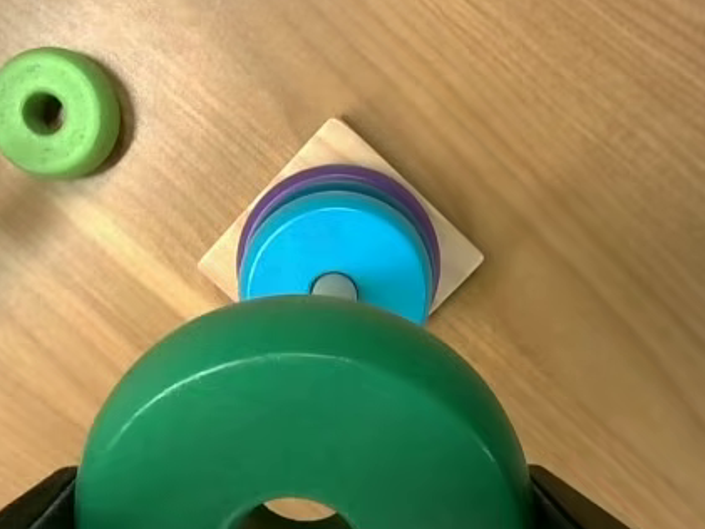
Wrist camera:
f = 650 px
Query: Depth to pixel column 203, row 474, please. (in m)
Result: 0.080
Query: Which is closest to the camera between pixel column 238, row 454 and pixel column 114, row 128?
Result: pixel column 238, row 454
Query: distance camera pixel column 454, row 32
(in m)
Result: 0.266
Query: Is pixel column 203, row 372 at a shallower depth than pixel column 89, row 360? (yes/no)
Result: yes
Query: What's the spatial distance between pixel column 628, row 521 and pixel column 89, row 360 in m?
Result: 0.261
